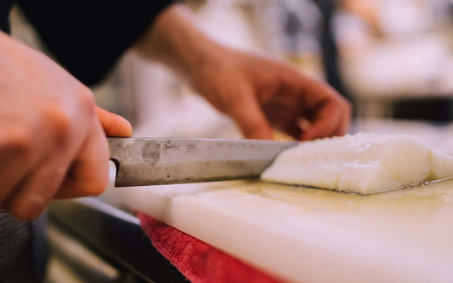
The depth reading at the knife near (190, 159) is 0.283 meters.
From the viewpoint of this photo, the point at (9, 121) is 0.170 meters away.
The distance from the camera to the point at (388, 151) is 0.267 meters.
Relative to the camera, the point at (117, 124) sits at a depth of 0.233 meters.
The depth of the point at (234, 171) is 0.310 meters.
